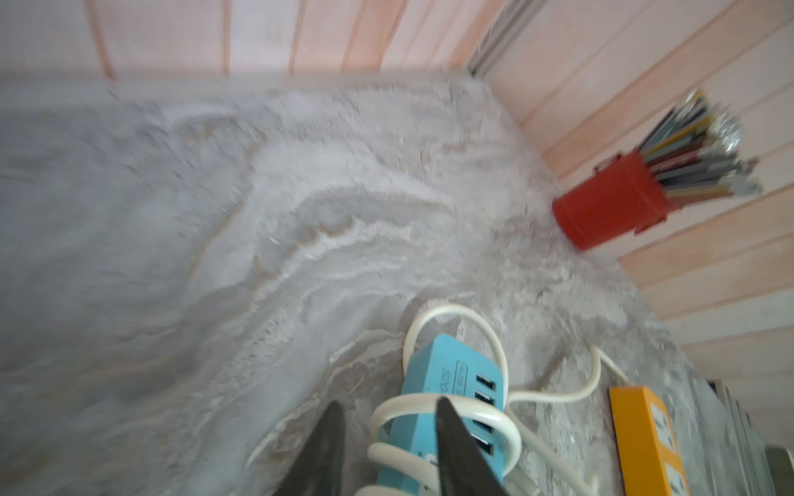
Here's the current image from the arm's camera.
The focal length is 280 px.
How distant is the strip near [447, 369] from the gripper fingertips? Roughly is fine. Don't use digits. -> fifty-nine millimetres
